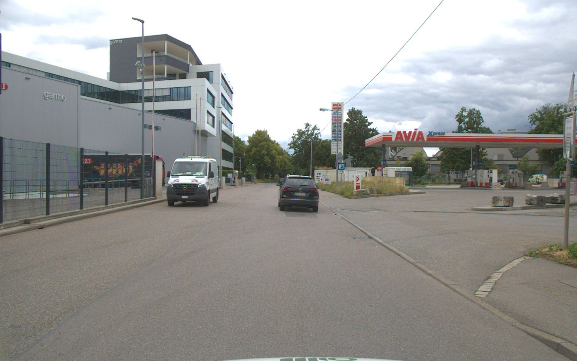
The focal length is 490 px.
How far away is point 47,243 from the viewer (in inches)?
416

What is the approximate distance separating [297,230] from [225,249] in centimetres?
439

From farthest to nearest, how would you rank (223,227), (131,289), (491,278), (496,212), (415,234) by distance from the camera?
(496,212), (223,227), (415,234), (491,278), (131,289)

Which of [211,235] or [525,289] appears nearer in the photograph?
[525,289]

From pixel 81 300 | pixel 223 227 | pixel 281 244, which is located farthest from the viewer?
pixel 223 227

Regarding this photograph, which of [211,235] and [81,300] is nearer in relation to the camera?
[81,300]

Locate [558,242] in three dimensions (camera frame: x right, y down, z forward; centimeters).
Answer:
(630, 146, 1154)

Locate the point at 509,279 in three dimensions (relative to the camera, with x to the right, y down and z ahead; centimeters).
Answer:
(341, 153, 766)

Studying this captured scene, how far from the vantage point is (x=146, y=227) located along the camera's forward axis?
14024mm

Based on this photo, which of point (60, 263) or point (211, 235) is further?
point (211, 235)

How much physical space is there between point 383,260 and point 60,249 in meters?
6.49

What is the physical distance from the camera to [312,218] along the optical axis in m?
18.5

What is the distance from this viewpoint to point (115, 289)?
6.47 meters

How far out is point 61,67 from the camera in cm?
7086

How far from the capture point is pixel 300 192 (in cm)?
2164

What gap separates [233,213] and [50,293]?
42.6 ft

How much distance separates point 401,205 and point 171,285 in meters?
20.6

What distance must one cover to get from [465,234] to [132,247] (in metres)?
8.76

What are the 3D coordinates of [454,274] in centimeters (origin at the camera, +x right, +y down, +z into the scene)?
(271, 156, 818)

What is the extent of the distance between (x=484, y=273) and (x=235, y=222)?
30.8 feet

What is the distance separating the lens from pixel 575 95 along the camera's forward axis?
33.0ft

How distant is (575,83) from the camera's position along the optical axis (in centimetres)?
1001

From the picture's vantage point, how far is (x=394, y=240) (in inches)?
496
